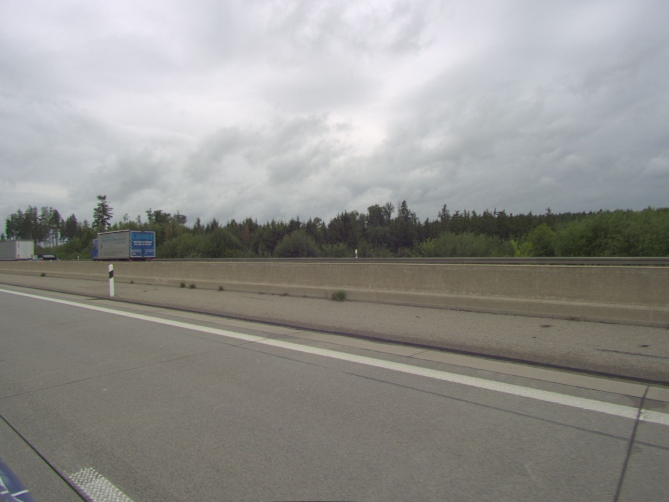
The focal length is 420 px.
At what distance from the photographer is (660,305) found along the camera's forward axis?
6.56m

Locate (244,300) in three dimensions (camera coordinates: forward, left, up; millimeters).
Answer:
(11414, 2488, -1337)

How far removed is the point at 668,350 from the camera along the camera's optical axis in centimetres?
555

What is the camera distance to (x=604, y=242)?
1643 inches

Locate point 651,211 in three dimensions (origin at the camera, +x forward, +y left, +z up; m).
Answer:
(41.64, -30.52, 3.73)

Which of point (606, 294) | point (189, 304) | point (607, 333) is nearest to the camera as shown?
point (607, 333)

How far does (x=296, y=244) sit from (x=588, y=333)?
190ft

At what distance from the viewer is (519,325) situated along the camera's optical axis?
23.3 ft

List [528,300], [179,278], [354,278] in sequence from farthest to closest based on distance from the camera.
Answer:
[179,278] → [354,278] → [528,300]

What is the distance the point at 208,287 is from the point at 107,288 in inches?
245

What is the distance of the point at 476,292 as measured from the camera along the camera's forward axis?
832 centimetres

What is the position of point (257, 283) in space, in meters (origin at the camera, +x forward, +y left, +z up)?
(12.30, 2.28, -0.95)

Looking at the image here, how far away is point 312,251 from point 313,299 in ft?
178

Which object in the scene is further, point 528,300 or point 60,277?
point 60,277

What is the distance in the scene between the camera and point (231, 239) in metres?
79.0

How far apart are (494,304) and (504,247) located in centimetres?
4796

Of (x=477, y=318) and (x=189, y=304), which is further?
(x=189, y=304)

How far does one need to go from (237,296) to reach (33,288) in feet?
45.0

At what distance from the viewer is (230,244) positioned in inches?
3058

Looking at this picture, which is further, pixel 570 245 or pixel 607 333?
pixel 570 245

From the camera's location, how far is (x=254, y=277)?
12455mm

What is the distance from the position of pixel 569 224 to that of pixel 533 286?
142 ft

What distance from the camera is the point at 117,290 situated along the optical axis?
15782mm
